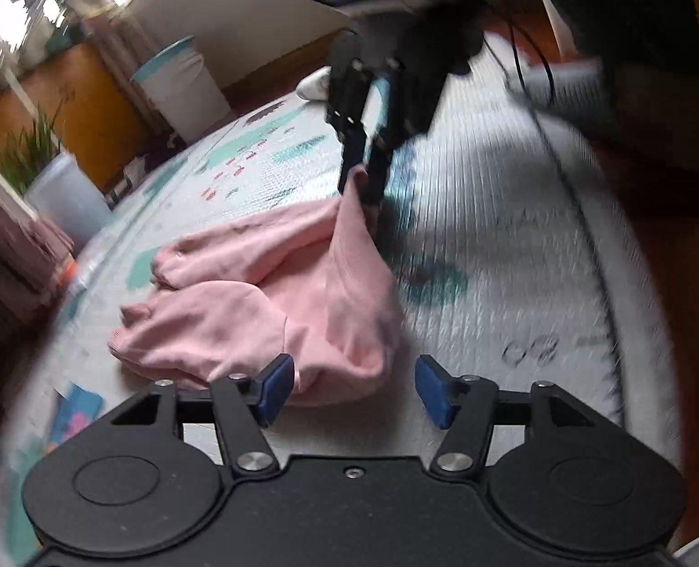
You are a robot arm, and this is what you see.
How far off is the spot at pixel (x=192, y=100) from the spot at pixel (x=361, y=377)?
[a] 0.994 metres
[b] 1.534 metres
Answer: [b] 1.534 metres
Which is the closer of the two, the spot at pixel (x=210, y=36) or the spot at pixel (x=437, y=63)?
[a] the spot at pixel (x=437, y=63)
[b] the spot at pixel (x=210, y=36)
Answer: [a] the spot at pixel (x=437, y=63)
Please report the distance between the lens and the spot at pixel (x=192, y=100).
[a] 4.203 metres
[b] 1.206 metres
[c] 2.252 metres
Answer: [b] 1.206 metres
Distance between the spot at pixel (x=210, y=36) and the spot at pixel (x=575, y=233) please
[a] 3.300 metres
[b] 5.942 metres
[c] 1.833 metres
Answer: [c] 1.833 metres
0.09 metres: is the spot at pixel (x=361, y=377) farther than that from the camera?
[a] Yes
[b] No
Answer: [a] Yes
